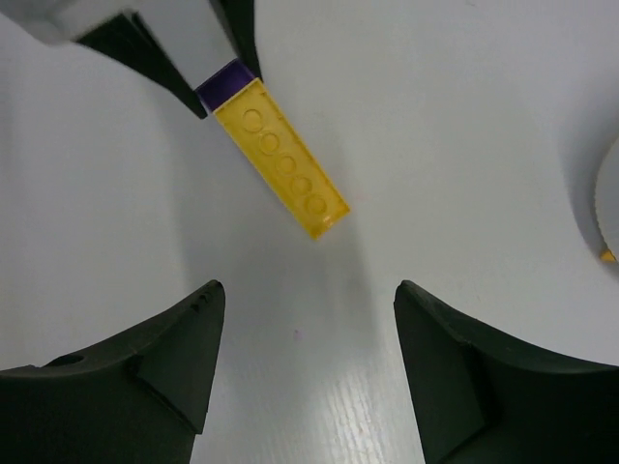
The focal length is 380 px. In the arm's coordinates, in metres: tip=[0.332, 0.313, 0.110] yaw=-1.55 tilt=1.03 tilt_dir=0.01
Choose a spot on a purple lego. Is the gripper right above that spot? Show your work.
Purple lego: at (227, 84)
Going straight down, the gripper lands at: (306, 301)
Offset right in the image: about -0.046 m
Offset up in the image: about 0.121 m
Image right, in the arm's axes = (cos(yaw), sin(yaw)) = (cos(-1.55), sin(-1.55)) = (0.021, -1.000)
Image up, in the arm's axes = (-sin(yaw), cos(yaw)) = (1.000, 0.021)
Move = offset right * image right + offset up * image up = -0.046 * (0.021, -1.000) + 0.121 * (1.000, 0.021) = (0.120, 0.049) m
Target = tip + move = (0.332, 0.313) + (0.120, 0.049) = (0.452, 0.362) m
Length of the move = sqrt(0.120^2 + 0.049^2) = 0.130 m
Lined up (within 0.02 m)? 0.130 >= 0.02, so no
